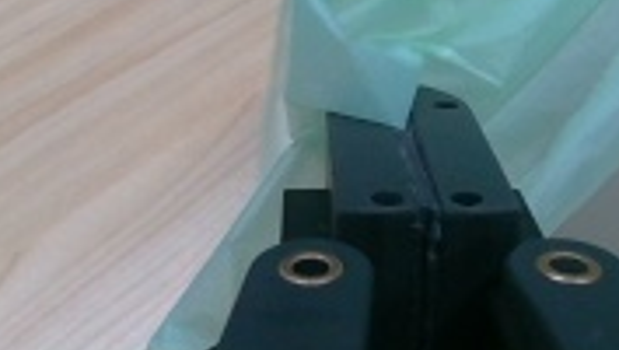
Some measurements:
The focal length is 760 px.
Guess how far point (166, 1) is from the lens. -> The depth is 0.367 m.
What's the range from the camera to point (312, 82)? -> 0.131 m or so.
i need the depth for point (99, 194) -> Roughly 0.292 m.
